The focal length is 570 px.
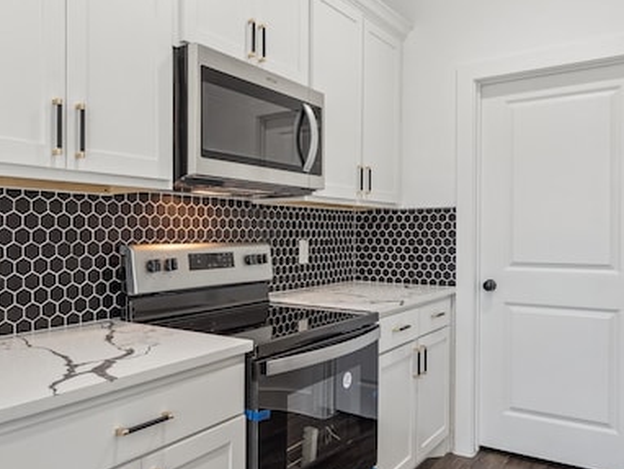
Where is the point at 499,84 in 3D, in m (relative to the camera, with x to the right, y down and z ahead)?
(0.99, -0.79, 3.06)

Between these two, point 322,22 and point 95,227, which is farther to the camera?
point 322,22

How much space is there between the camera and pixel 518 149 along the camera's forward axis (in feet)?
9.81

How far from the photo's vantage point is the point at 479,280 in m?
3.07

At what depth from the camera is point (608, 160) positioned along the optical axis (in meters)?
2.75

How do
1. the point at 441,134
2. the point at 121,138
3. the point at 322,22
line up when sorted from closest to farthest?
1. the point at 121,138
2. the point at 322,22
3. the point at 441,134

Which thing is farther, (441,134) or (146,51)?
(441,134)

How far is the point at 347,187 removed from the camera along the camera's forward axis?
108 inches

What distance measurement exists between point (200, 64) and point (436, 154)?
1.75 metres

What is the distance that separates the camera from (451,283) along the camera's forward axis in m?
3.12

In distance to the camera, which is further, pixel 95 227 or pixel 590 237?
pixel 590 237

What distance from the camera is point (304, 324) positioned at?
6.26ft

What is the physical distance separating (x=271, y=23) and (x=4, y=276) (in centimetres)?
132

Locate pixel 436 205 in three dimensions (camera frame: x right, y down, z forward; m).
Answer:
(0.69, -0.16, 3.16)

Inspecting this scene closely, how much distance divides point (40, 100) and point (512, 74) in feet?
7.70

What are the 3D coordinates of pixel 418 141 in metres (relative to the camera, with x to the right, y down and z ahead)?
(0.60, -0.52, 3.23)

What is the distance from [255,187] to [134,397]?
1028 millimetres

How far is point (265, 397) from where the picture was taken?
5.15ft

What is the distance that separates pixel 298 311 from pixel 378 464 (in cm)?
71

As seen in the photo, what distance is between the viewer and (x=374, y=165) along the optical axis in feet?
9.77

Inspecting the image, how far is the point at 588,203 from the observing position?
279 cm

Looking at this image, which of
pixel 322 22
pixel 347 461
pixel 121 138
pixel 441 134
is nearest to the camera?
pixel 121 138

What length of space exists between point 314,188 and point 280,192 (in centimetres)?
15
